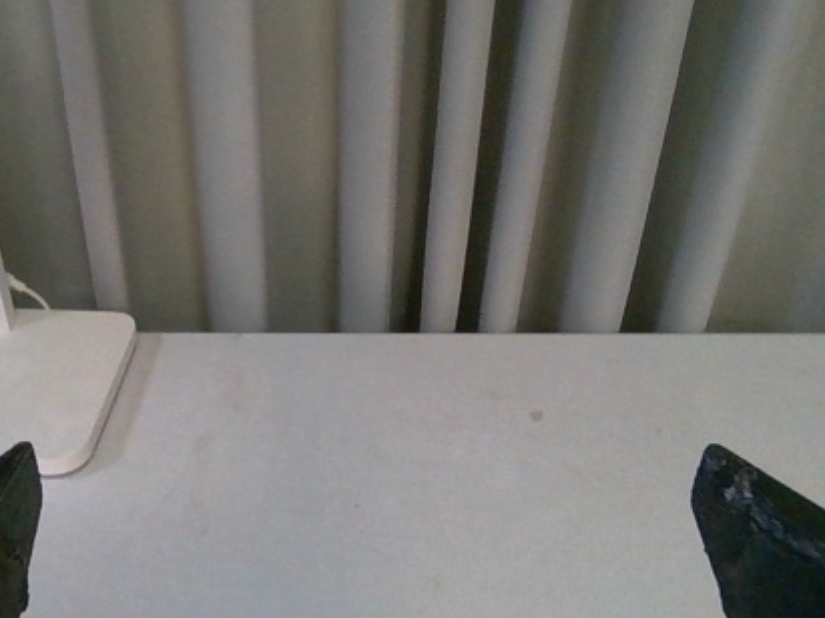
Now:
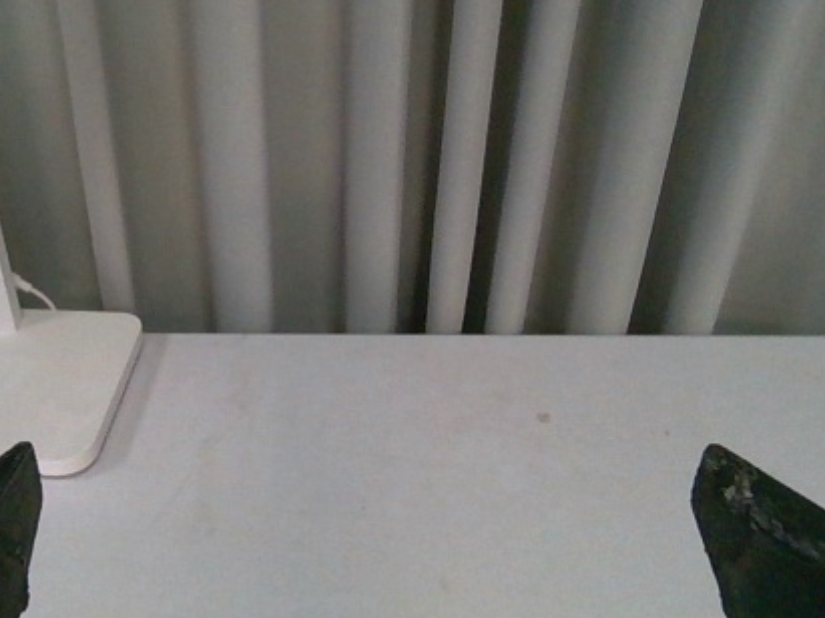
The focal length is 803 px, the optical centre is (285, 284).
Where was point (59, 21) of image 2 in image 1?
[52, 20]
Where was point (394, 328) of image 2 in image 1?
[388, 326]
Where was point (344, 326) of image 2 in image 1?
[338, 324]
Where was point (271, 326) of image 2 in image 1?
[266, 324]
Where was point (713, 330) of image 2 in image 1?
[706, 328]
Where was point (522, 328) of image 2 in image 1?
[516, 326]
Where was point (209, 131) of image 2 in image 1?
[203, 130]
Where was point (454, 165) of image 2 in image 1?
[448, 163]
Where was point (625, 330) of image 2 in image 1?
[618, 328]
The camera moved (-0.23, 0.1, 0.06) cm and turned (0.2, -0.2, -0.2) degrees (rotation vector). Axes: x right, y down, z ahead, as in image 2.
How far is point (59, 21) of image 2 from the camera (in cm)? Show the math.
In image 1: (52, 20)
Lens distortion: small
Corrected for the turn = (52, 20) rotated by (-0.2, 0.2, 0.2) degrees = (56, 23)
Parallax in x = 56 - 59 = -3 px, too small to triangulate
Depth ≈ 55.5 cm
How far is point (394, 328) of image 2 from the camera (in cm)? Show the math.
In image 1: (388, 326)
Lens distortion: small
Corrected for the turn = (388, 326) rotated by (-0.2, 0.2, 0.2) degrees = (391, 329)
Parallax in x = 391 - 394 = -3 px, too small to triangulate
Depth ≈ 65.5 cm
